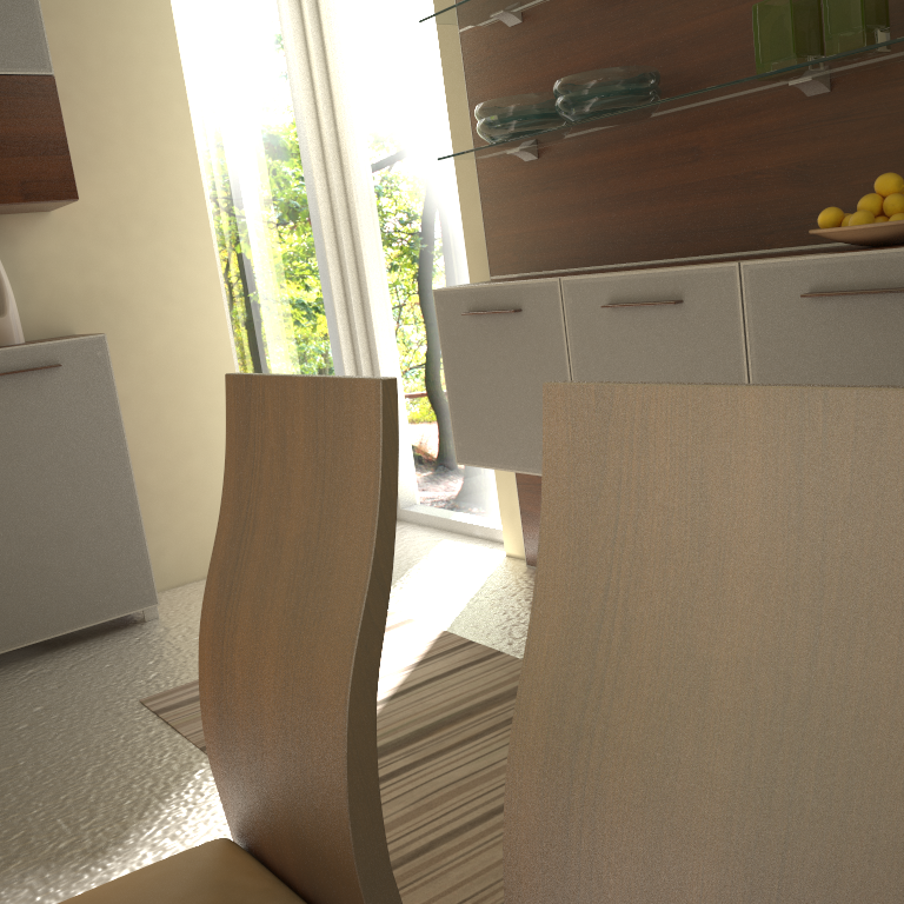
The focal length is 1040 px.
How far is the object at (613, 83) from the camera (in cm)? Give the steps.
Opposite edges: (553, 85), (659, 76)
True size ≈ 28.4 cm
Size in the image = √((659 − 553)² + (85 − 76)²) = 106 px
Depth = focal length × true size ÷ size in the image = 1040 × 28.4 ÷ 106 = 278.6 cm
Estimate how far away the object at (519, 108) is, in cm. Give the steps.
Opposite edges: (474, 108), (555, 102)
True size ≈ 23.5 cm
Size in the image = √((555 − 474)² + (108 − 102)²) = 81 px
Depth = focal length × true size ÷ size in the image = 1040 × 23.5 ÷ 81 = 301.7 cm
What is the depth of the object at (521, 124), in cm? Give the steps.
Opposite edges: (477, 132), (564, 121)
True size ≈ 25.9 cm
Size in the image = √((564 − 477)² + (132 − 121)²) = 88 px
Depth = focal length × true size ÷ size in the image = 1040 × 25.9 ÷ 88 = 306.1 cm
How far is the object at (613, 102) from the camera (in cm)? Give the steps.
Opposite edges: (556, 108), (658, 99)
True size ≈ 27.3 cm
Size in the image = √((658 − 556)² + (108 − 99)²) = 102 px
Depth = focal length × true size ÷ size in the image = 1040 × 27.3 ÷ 102 = 278.4 cm
